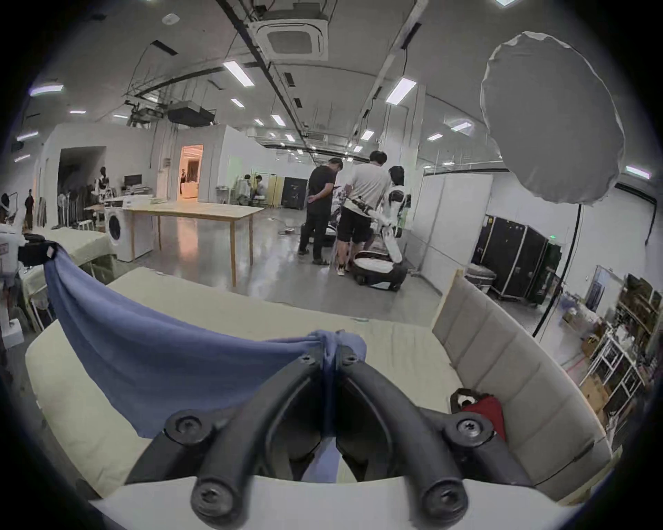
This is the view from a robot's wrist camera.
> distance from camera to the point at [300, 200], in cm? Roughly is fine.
Roughly 737 cm.
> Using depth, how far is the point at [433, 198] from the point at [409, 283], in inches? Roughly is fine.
Roughly 60 in.
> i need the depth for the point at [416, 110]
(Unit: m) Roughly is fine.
Roughly 4.26 m.
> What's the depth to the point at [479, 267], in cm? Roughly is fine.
Roughly 308 cm.
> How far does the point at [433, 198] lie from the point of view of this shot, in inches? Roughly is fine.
Roughly 115 in.
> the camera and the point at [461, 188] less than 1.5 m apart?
No.
